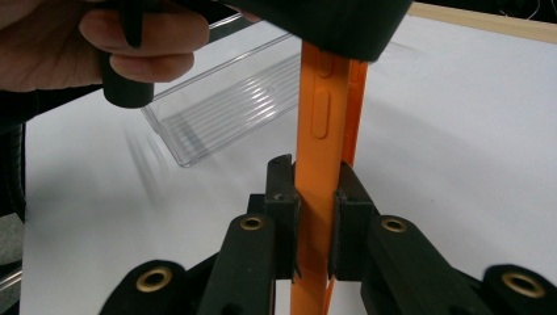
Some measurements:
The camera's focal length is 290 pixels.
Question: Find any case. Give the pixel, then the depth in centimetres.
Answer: (322, 118), 7.2 cm

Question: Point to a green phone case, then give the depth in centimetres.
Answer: I can't tell, because I don't see any green phone case.

